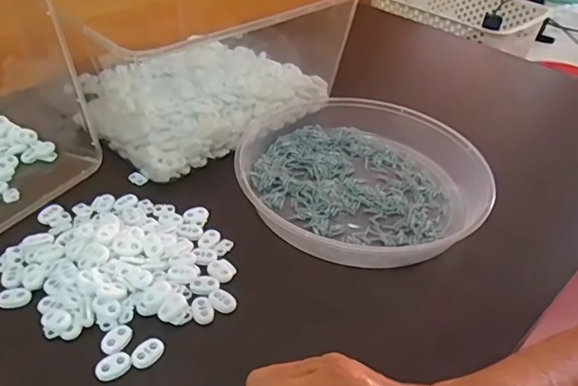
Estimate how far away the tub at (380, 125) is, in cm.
49.1
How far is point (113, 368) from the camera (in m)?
0.325
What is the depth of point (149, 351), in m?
0.333
